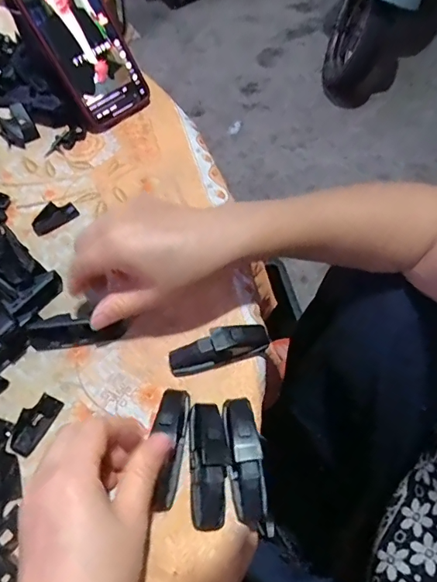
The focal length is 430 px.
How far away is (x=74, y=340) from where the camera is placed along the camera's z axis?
0.340 m

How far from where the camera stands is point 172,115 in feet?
1.469

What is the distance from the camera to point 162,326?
0.339 m

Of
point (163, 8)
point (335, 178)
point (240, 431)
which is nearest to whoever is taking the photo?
point (240, 431)

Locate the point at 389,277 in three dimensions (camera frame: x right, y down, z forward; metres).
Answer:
(0.149, -0.012, 0.377)

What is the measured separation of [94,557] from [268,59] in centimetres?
137.3

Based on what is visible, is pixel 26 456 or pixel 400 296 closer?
pixel 26 456

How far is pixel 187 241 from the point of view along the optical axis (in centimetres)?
28.7

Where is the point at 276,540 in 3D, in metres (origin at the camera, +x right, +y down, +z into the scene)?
(0.114, 0.485, 0.839)

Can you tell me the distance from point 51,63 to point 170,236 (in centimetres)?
25.7

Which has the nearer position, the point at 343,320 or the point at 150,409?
the point at 150,409

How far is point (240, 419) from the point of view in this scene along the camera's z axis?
0.287m

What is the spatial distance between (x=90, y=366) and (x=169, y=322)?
0.068m

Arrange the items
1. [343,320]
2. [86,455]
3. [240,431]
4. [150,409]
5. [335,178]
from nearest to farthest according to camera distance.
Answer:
[86,455] < [240,431] < [150,409] < [343,320] < [335,178]

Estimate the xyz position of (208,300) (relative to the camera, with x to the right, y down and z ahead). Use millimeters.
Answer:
(-8, 8, 343)

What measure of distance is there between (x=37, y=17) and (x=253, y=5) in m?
1.239

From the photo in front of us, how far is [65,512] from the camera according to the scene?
0.706 ft

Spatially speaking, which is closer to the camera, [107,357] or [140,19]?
[107,357]

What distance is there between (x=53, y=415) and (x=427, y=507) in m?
0.280

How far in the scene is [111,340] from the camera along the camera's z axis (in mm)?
339

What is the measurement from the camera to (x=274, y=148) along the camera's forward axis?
4.201 feet

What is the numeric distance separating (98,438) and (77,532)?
0.163ft

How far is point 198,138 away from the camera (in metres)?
0.433
